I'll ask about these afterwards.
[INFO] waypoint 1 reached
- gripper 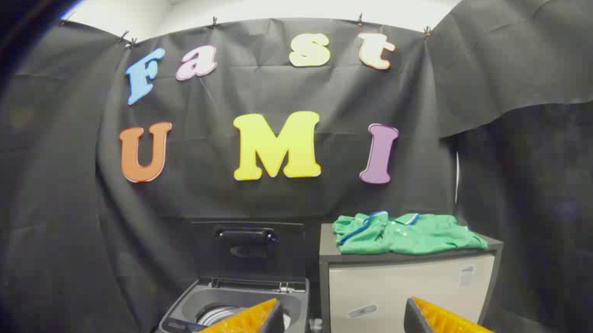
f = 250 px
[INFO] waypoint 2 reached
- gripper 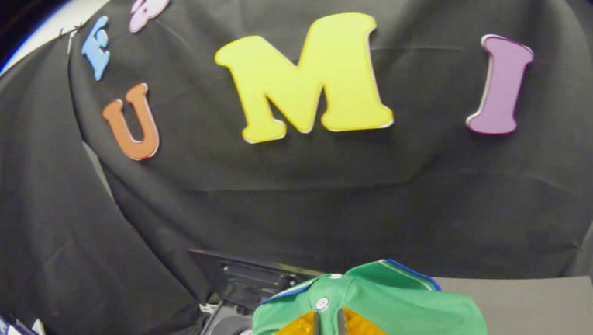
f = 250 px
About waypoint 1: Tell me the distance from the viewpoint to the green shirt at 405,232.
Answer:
0.448m.
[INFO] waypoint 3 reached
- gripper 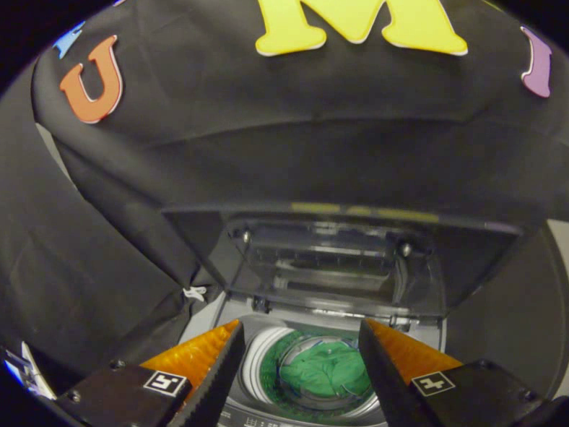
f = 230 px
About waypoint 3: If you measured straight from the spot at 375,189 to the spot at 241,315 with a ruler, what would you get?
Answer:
0.443m.
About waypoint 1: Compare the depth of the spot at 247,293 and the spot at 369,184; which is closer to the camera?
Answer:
The spot at 247,293.
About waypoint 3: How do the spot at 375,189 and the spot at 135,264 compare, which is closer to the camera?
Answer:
The spot at 375,189.
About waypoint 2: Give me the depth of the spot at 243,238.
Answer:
0.911m.
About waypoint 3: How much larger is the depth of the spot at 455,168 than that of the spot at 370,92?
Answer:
0.082m.
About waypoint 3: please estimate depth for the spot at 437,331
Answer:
0.240m.
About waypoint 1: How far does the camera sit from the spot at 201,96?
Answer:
1.073m.
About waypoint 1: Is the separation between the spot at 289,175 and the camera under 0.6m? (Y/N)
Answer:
N.
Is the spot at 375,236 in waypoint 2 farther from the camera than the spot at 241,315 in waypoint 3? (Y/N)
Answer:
Y.
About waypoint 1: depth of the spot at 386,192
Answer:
1.016m.
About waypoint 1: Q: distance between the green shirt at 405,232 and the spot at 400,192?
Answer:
0.608m.
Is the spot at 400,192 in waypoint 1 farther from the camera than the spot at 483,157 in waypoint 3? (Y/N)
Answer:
Y.
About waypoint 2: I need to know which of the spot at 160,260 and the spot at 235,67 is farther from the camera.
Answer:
The spot at 160,260.
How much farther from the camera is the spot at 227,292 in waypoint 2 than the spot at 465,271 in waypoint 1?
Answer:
0.184m.
